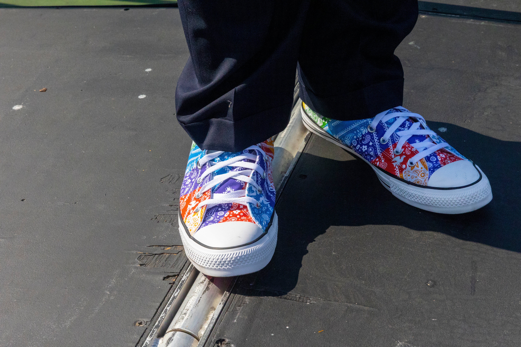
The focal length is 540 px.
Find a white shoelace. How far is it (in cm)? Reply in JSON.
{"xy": [407, 134], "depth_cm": 71.8}
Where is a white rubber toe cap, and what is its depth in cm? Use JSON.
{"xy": [228, 234], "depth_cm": 62.2}
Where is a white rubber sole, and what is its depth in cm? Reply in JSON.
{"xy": [421, 193], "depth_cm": 69.0}
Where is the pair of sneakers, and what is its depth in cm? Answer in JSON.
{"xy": [249, 188], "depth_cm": 66.2}
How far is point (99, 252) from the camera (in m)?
0.672
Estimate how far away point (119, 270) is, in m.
0.653
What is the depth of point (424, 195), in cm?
68.9
